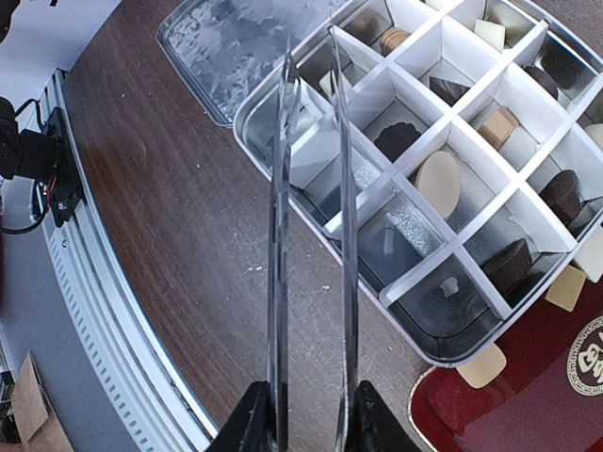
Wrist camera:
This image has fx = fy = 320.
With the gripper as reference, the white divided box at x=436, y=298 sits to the right.
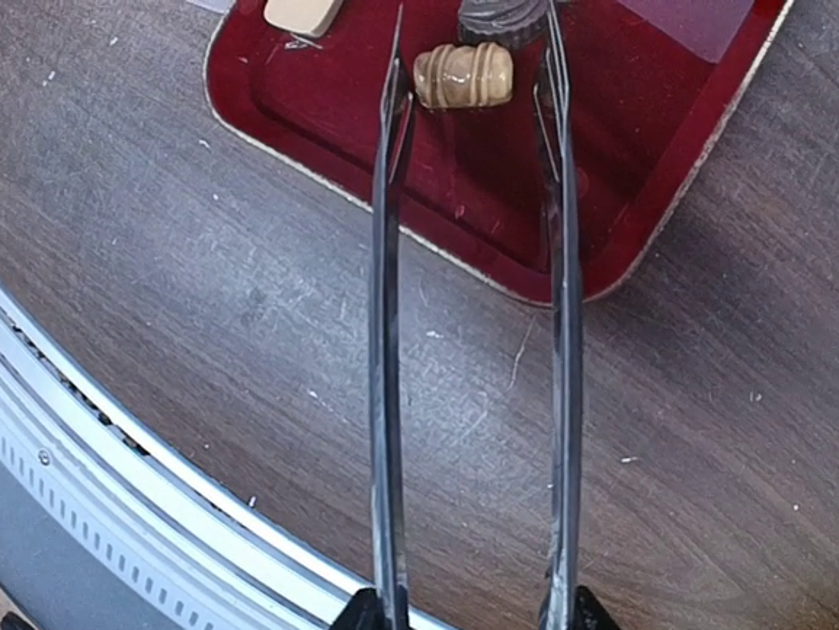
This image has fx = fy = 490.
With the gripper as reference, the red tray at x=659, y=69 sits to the right.
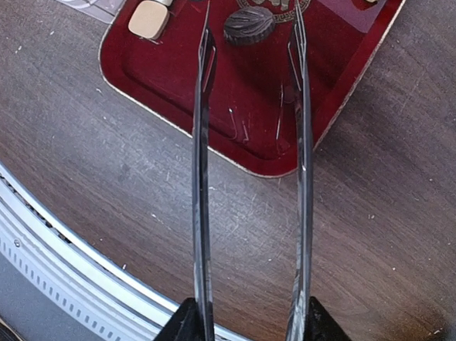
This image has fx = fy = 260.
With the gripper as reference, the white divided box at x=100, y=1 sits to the left.
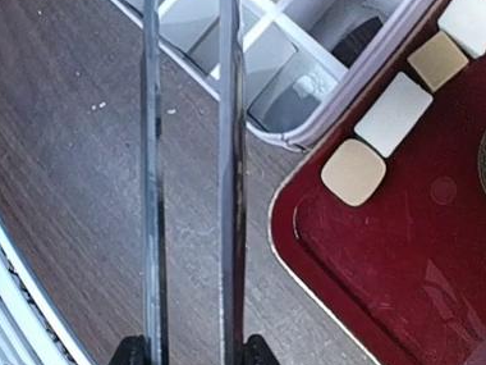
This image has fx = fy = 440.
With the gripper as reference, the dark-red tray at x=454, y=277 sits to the right.
